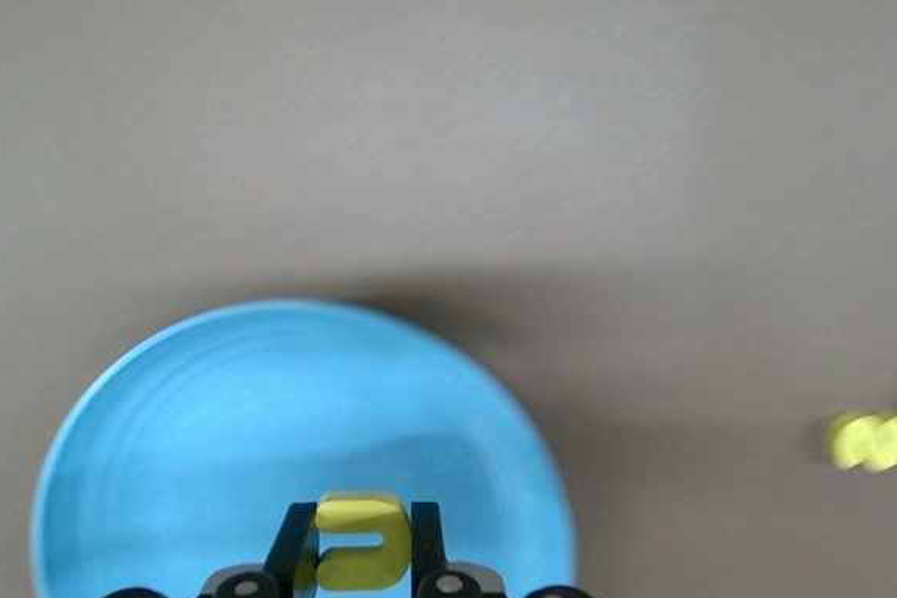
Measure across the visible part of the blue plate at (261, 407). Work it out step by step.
Physical size ≈ 18.3 cm
Opposite edges: (44, 468), (542, 443)
Size in the image = √((542 − 44)² + (468 − 443)²) = 499 px
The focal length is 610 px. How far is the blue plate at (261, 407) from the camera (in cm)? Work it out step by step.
Distance from the camera = focal length × physical size / size in the image = 610 × 18.3 / 499 = 22.4 cm
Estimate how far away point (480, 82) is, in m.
0.22
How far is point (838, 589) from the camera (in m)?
0.24
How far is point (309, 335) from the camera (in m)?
0.22
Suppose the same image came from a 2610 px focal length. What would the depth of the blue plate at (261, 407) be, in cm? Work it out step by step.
Distance from the camera = focal length × physical size / size in the image = 2610 × 18.3 / 499 = 95.7 cm
